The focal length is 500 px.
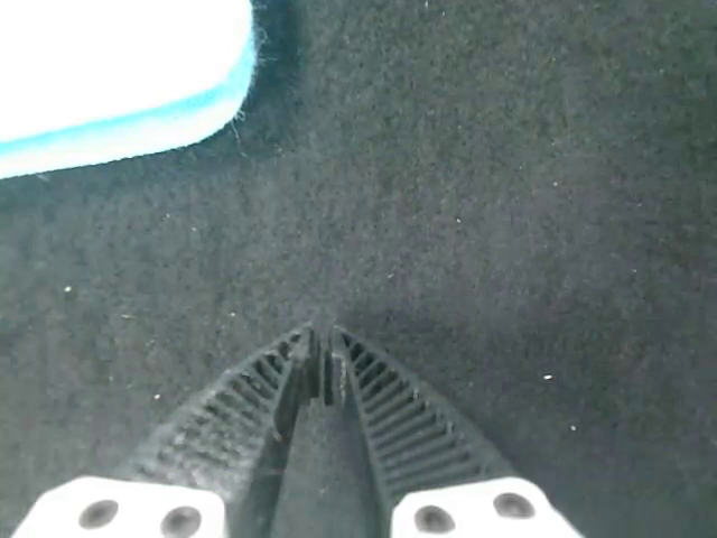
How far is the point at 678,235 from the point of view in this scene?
0.471 ft

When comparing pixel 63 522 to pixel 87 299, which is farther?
pixel 87 299

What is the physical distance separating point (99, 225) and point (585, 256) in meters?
0.150

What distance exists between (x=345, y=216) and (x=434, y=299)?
37mm

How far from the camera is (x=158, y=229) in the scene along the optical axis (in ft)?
0.532

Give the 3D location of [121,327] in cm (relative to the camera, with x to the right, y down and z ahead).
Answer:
(-7.4, 1.8, 15.2)

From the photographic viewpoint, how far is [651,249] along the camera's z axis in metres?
0.144

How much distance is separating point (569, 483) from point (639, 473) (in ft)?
0.065

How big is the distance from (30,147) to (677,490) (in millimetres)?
208

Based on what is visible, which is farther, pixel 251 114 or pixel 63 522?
pixel 251 114

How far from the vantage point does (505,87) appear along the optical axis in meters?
0.151

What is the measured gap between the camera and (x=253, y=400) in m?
0.102

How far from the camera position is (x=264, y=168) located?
15.8 centimetres

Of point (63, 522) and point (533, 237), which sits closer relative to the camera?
point (63, 522)

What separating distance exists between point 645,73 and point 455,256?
0.076 meters

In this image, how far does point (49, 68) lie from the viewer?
14.7cm

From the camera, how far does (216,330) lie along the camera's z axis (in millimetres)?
150

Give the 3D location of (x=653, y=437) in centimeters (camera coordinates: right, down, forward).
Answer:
(8.0, 4.7, 14.1)

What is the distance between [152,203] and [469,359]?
0.362ft

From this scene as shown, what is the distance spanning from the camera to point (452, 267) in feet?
0.492

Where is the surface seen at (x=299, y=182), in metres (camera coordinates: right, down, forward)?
(-0.021, -0.027, 0.157)
